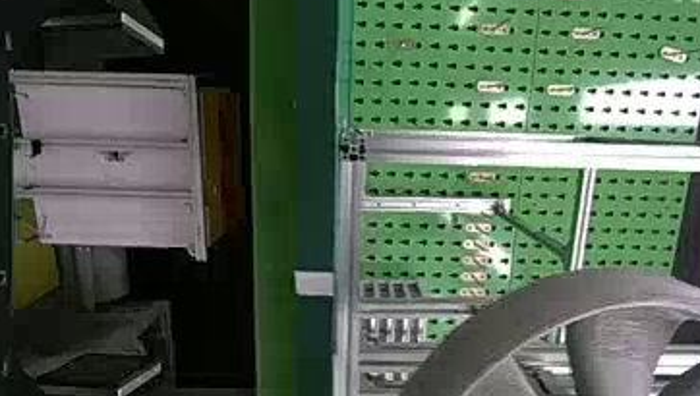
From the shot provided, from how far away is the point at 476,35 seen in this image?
1.12 meters

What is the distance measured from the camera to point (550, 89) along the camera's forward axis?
1145 millimetres

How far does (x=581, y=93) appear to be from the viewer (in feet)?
3.76

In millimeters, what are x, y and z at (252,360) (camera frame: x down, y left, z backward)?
(529, 316, -1353)

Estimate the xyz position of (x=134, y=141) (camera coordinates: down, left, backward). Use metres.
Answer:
(-0.107, 0.412, -0.808)

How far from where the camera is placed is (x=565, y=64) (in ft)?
3.72

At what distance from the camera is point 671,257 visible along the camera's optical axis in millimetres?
1240

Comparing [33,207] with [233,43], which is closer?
[33,207]

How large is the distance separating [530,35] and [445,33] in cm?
23.3

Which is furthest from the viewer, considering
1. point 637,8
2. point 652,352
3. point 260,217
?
point 637,8

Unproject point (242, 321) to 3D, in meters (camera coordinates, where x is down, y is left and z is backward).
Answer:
(0.392, 0.339, -1.322)

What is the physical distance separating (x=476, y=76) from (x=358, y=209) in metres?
0.92

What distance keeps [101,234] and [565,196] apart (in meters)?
1.19

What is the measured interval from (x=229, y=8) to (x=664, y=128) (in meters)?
1.27

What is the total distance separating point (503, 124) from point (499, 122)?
13 mm

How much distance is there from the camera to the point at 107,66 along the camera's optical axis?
117.9 cm

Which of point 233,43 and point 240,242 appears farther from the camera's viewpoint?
point 240,242

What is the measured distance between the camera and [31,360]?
92.7 cm

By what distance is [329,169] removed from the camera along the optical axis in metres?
0.30

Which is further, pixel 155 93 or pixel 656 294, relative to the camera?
pixel 155 93

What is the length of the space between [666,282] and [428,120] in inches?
37.41

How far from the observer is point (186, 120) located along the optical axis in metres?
0.80

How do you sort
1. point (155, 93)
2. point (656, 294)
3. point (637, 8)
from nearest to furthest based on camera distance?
point (656, 294) → point (155, 93) → point (637, 8)
